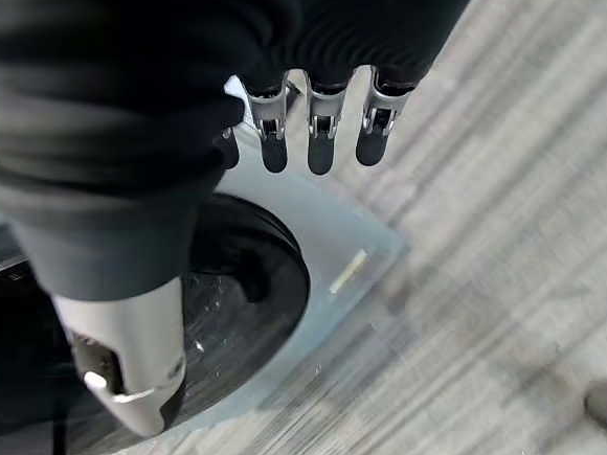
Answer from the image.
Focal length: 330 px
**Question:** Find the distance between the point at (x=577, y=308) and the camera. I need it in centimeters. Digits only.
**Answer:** 49.2

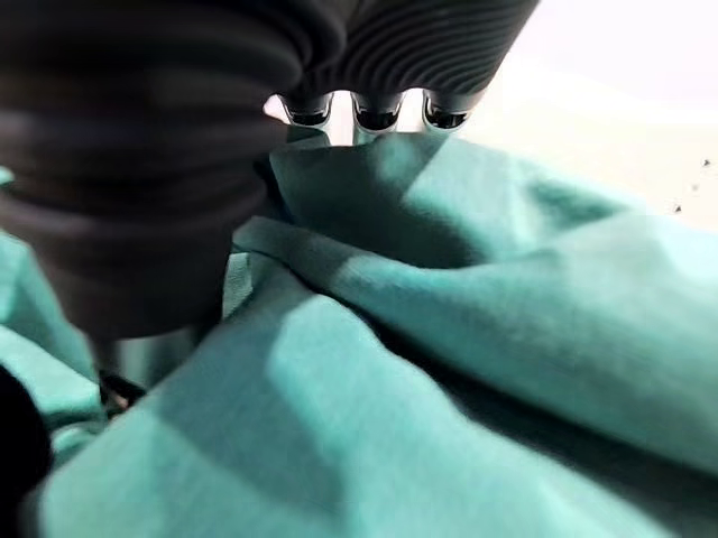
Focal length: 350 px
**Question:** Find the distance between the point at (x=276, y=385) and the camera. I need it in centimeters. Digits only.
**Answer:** 6.7

